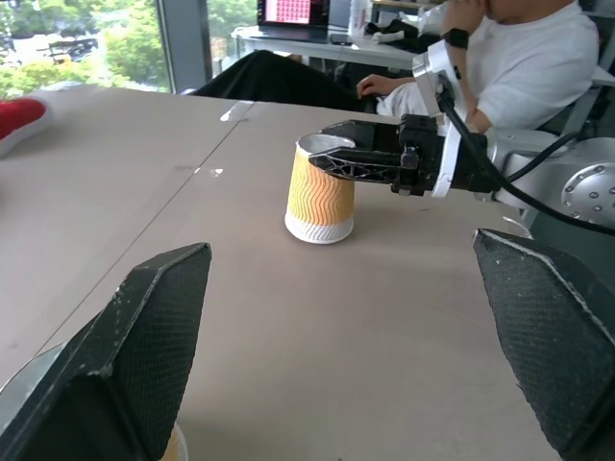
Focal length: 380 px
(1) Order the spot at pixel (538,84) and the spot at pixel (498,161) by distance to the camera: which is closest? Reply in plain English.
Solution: Should be the spot at pixel (498,161).
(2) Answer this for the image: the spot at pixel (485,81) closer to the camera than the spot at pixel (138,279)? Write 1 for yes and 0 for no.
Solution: 0
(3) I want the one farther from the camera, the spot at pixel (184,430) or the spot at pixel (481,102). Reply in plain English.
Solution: The spot at pixel (481,102) is the farther one.
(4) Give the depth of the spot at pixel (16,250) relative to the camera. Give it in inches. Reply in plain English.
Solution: It's about 13.5 inches away.
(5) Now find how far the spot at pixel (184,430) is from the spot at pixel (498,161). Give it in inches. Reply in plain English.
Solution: Best guess: 11.2 inches.
